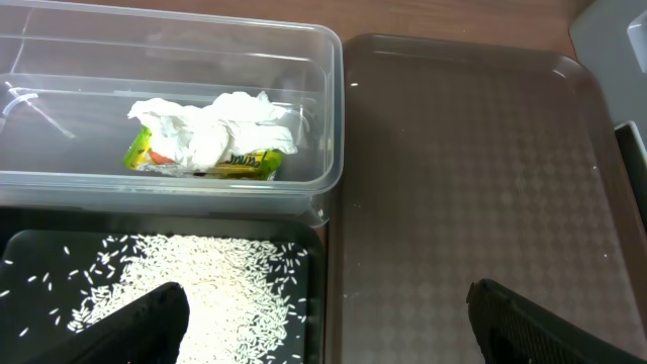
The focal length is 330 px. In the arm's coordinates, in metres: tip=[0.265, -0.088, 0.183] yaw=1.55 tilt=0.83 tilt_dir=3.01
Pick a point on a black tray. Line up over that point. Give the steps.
Black tray: pixel (40, 248)
Where the gripper would land: (297, 305)
Offset right in the image ≈ -0.211 m
Offset up in the image ≈ 0.042 m
Image right, in the arm's axes = (cos(yaw), sin(yaw)) = (cos(1.55), sin(1.55)) = (0.021, 1.000)
Image up, in the arm's axes = (-sin(yaw), cos(yaw)) = (-1.000, 0.021)
Move = offset right × image right + offset up × image up = -0.211 × (0.021, 1.000) + 0.042 × (-1.000, 0.021) = (-0.046, -0.210) m
New position = tip + move = (0.265, -0.088) + (-0.046, -0.210) = (0.219, -0.298) m
Distance to move = √((-0.046)² + (-0.210)²) = 0.215 m
Already lined up (within 0.02 m)? 0.215 ≥ 0.02, so no
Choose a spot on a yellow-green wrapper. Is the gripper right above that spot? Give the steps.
Yellow-green wrapper: pixel (248, 161)
Where the gripper would land: (297, 305)
Offset right in the image ≈ -0.046 m
Offset up in the image ≈ 0.112 m
Image right, in the arm's axes = (cos(yaw), sin(yaw)) = (cos(1.55), sin(1.55)) = (0.021, 1.000)
Image up, in the arm's axes = (-sin(yaw), cos(yaw)) = (-1.000, 0.021)
Move = offset right × image right + offset up × image up = -0.046 × (0.021, 1.000) + 0.112 × (-1.000, 0.021) = (-0.113, -0.044) m
New position = tip + move = (0.265, -0.088) + (-0.113, -0.044) = (0.152, -0.132) m
Distance to move = √((-0.113)² + (-0.044)²) = 0.121 m
Lined up (within 0.02 m)? 0.121 ≥ 0.02, so no
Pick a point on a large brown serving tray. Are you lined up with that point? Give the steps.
Large brown serving tray: pixel (475, 173)
Where the gripper would land: (297, 305)
Offset right in the image ≈ 0.174 m
Offset up in the image ≈ 0.126 m
Image right, in the arm's axes = (cos(yaw), sin(yaw)) = (cos(1.55), sin(1.55)) = (0.021, 1.000)
Image up, in the arm's axes = (-sin(yaw), cos(yaw)) = (-1.000, 0.021)
Move = offset right × image right + offset up × image up = 0.174 × (0.021, 1.000) + 0.126 × (-1.000, 0.021) = (-0.122, 0.177) m
New position = tip + move = (0.265, -0.088) + (-0.122, 0.177) = (0.143, 0.089) m
Distance to move = √((-0.122)² + 0.177²) = 0.215 m
Lined up (within 0.02 m)? 0.215 ≥ 0.02, so no
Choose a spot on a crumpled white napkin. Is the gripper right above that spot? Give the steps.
Crumpled white napkin: pixel (223, 127)
Where the gripper would land: (297, 305)
Offset right in the image ≈ -0.066 m
Offset up in the image ≈ 0.133 m
Image right, in the arm's axes = (cos(yaw), sin(yaw)) = (cos(1.55), sin(1.55)) = (0.021, 1.000)
Image up, in the arm's axes = (-sin(yaw), cos(yaw)) = (-1.000, 0.021)
Move = offset right × image right + offset up × image up = -0.066 × (0.021, 1.000) + 0.133 × (-1.000, 0.021) = (-0.134, -0.063) m
New position = tip + move = (0.265, -0.088) + (-0.134, -0.063) = (0.131, -0.151) m
Distance to move = √((-0.134)² + (-0.063)²) = 0.148 m
Lined up (within 0.02 m)? 0.148 ≥ 0.02, so no
